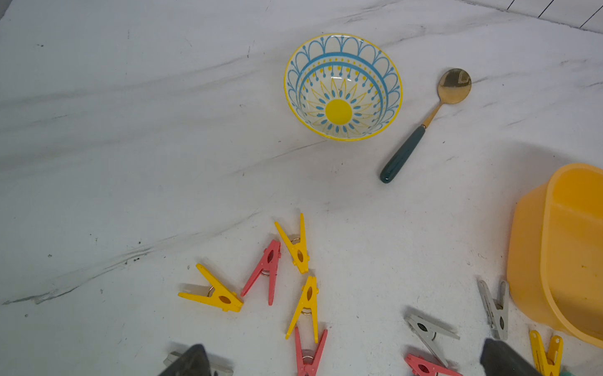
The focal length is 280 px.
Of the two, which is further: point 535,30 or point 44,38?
point 535,30

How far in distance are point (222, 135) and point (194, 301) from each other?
158 millimetres

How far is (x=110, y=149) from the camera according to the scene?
30.6 centimetres

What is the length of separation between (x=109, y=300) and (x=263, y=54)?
28.4 cm

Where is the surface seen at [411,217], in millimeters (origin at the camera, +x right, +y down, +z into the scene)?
(123, 31, 296)

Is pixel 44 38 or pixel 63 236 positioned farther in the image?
pixel 44 38

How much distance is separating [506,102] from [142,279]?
464 millimetres

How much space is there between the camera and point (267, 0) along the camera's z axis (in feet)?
1.23

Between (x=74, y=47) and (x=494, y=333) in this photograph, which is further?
(x=74, y=47)

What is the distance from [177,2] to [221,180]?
0.22m

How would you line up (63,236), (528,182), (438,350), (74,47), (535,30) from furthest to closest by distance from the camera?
(535,30) → (74,47) → (528,182) → (63,236) → (438,350)

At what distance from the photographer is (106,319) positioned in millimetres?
262

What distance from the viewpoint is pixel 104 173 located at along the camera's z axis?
0.981 ft

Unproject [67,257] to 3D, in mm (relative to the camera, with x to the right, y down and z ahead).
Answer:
(-205, 58, 276)

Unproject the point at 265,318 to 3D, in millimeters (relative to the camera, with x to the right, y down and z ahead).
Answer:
(-32, 114, 263)

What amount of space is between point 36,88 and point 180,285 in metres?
0.24

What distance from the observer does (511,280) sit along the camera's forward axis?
0.863 feet

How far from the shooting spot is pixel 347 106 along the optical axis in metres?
0.33

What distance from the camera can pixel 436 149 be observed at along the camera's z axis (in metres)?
0.32

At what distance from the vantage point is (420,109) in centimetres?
33.7

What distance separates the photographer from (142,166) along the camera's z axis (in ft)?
0.99

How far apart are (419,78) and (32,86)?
1.399ft

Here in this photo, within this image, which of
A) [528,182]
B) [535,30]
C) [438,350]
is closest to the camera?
[438,350]
